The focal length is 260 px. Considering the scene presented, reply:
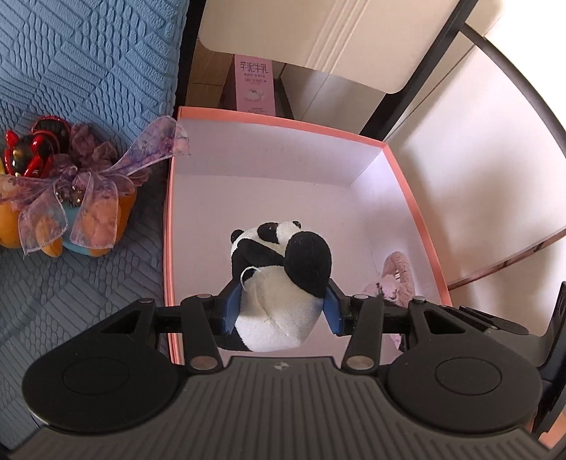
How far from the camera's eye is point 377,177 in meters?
0.411

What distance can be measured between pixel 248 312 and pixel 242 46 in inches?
10.94

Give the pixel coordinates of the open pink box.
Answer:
(169, 197)

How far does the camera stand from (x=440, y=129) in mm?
401

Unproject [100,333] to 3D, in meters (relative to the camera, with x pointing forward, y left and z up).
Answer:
(0.063, 0.055, -0.032)

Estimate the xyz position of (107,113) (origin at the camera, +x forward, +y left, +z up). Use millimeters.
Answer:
(222, 185, 122)

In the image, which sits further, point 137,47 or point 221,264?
point 221,264

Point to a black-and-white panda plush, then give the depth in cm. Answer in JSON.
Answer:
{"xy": [279, 279], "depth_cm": 13.3}

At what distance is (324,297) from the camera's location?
13.3 cm

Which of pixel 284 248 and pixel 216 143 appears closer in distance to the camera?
pixel 284 248

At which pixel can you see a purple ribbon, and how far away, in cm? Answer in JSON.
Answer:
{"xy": [97, 211], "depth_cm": 20.5}

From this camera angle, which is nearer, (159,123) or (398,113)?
(159,123)

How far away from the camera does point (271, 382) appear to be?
55 millimetres

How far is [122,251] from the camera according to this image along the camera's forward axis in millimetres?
282

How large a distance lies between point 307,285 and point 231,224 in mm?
230

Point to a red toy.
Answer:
[32,151]

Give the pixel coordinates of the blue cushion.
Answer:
(71, 71)

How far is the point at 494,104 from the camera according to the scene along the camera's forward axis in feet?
0.954

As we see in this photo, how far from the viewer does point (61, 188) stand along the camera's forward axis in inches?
7.59

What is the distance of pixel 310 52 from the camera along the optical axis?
0.279 metres

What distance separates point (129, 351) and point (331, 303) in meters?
0.089

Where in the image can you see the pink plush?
(396, 276)

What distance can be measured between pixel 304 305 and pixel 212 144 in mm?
263
